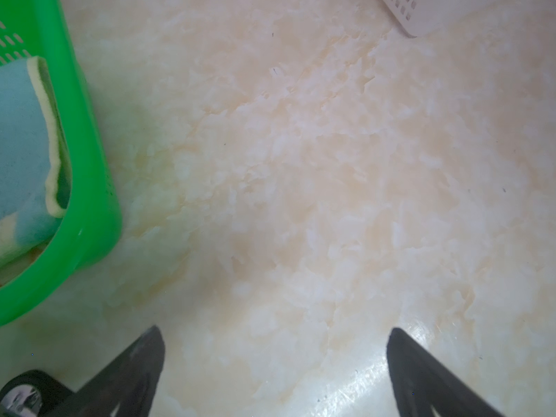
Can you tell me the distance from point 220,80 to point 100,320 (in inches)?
9.46

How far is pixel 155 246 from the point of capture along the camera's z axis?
20.7 centimetres

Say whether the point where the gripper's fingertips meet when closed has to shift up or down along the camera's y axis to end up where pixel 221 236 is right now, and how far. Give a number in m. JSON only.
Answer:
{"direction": "up", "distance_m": 0.027}

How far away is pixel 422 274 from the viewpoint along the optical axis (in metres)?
0.22

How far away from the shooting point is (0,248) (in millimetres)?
142

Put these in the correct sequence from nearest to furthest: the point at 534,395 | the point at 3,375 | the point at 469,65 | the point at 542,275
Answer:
the point at 3,375 → the point at 534,395 → the point at 542,275 → the point at 469,65

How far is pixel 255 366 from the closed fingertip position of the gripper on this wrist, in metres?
0.12

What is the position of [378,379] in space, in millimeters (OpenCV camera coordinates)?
(84, 133, 197)

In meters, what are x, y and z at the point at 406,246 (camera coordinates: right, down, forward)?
(0.122, 0.034, 0.226)

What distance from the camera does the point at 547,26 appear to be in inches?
12.21

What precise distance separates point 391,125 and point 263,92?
0.14m

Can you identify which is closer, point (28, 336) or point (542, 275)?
point (28, 336)

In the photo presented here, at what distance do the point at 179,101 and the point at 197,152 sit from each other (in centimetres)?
5.8

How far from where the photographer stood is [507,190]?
0.817 feet

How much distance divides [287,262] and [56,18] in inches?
8.86

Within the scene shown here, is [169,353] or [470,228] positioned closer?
[169,353]

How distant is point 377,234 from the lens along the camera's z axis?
0.23 metres

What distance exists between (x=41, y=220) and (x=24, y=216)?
0.01m

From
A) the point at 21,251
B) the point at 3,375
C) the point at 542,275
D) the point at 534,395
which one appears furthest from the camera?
the point at 542,275

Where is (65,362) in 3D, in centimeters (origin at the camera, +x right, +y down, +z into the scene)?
(-16.8, 11.4, 18.0)

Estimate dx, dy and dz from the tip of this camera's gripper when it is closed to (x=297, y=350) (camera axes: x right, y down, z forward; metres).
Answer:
(0.019, 0.061, 0.103)

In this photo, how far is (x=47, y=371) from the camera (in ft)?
0.58

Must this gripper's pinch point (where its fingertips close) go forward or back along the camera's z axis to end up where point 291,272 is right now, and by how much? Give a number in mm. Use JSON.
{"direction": "forward", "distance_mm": 117}

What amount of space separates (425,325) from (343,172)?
148mm

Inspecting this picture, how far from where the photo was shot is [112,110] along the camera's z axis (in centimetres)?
23.4

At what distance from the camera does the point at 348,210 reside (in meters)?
0.23

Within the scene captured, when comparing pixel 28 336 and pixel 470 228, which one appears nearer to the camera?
pixel 28 336
